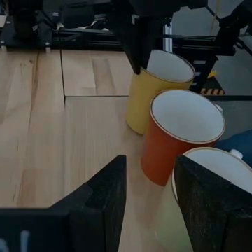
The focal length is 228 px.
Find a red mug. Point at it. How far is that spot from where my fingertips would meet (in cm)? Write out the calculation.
Where the fingertips would meet: at (155, 168), depth ≈ 11.0 cm
Red mug: at (185, 133), depth ≈ 26.4 cm
Forward = object depth − fingertip depth = 26.4 − 11.0 = 15.4 cm
Right of the fingertips ≈ 4.9 cm
Down from the fingertips ≈ -1.3 cm
Straight-line distance = √(forward² + right² + down²) = √(15.4² + 4.9² + (-1.3)²) = 16.2 cm
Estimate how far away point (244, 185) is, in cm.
22.9
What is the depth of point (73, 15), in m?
0.25
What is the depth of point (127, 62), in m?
0.63
